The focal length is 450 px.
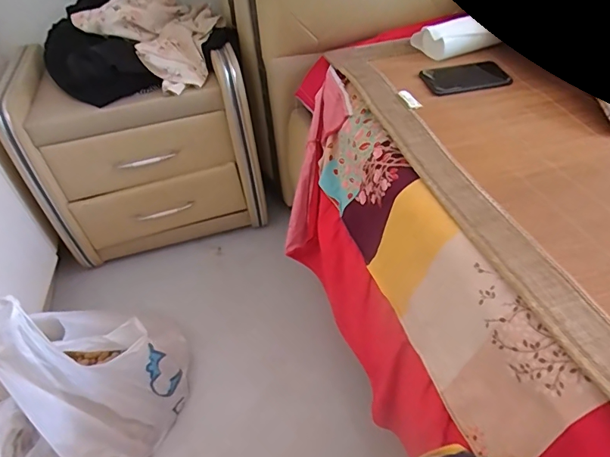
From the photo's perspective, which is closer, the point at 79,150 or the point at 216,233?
the point at 79,150

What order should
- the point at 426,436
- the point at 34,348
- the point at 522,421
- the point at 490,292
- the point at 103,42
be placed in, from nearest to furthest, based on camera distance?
the point at 522,421 → the point at 490,292 → the point at 426,436 → the point at 34,348 → the point at 103,42

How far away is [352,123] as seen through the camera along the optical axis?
71.1 centimetres

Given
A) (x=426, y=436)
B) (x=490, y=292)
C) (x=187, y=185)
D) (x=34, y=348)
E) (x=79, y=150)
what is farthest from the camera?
(x=187, y=185)

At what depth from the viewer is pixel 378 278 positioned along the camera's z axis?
64.3 centimetres

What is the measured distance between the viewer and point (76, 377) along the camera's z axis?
729 millimetres

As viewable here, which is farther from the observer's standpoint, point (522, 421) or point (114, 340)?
point (114, 340)

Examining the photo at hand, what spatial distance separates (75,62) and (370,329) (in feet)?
2.399

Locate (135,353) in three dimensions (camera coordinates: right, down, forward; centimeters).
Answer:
(-29.4, 21.7, 77.5)

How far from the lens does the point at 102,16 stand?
0.820m

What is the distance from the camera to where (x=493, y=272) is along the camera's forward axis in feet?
1.562

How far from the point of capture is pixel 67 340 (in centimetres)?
78.5

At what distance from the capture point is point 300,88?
0.869 meters

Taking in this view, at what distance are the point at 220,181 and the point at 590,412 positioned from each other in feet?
3.076

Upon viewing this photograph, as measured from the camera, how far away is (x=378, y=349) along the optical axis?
0.659m

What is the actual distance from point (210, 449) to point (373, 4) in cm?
84.8

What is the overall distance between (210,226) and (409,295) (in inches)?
29.81

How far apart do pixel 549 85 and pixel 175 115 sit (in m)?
0.774

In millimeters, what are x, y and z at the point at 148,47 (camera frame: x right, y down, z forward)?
(-316, -366, 902)

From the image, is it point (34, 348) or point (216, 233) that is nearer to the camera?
point (34, 348)

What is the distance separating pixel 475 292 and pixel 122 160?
0.872 meters

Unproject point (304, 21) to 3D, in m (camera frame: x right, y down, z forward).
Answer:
(-0.001, -0.368, 0.794)

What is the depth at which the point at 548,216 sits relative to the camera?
1.721 ft
